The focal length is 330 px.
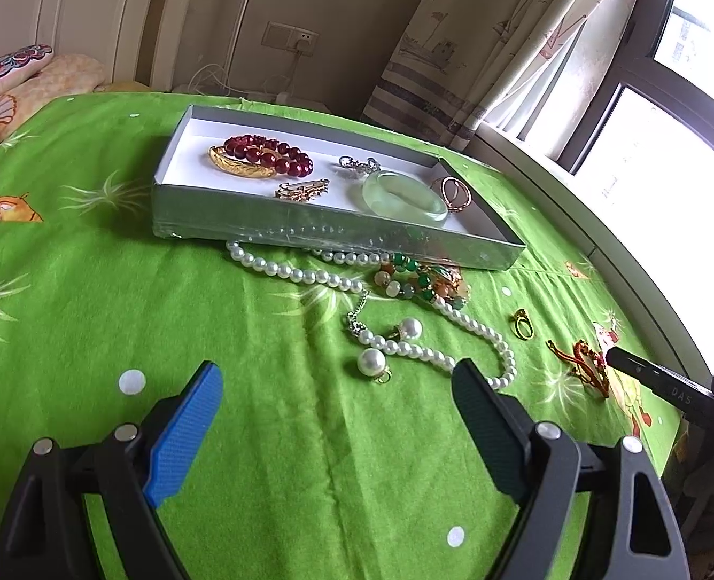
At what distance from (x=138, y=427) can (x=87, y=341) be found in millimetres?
78

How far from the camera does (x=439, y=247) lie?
0.232 m

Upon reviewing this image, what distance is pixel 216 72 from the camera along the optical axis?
0.781m

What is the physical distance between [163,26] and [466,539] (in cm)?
116.4

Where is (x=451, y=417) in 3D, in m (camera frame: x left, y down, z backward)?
(-0.051, 0.068, -0.162)

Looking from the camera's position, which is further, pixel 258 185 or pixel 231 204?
pixel 258 185

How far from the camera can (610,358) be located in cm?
23.5

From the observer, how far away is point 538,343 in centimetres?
23.5

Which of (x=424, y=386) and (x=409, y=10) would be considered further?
(x=409, y=10)

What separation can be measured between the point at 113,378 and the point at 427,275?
0.187 m

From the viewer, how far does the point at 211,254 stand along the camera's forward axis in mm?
175

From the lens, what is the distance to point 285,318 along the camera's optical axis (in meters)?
0.166

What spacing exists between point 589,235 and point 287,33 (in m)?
1.003

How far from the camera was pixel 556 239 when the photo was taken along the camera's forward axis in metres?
0.459

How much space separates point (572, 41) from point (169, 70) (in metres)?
1.148

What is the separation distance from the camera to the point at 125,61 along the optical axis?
62.3cm

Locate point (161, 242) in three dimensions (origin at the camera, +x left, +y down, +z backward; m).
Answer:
(0.113, -0.027, -0.165)

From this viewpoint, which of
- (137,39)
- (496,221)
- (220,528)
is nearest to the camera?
(220,528)

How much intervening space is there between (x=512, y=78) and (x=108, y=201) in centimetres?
72.8

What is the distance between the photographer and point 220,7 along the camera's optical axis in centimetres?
64.3

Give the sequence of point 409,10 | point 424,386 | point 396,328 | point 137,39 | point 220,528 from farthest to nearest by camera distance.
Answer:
point 409,10 → point 137,39 → point 396,328 → point 424,386 → point 220,528

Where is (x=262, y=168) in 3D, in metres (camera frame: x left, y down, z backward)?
(0.071, -0.092, -0.230)

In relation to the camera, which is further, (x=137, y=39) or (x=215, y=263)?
(x=137, y=39)
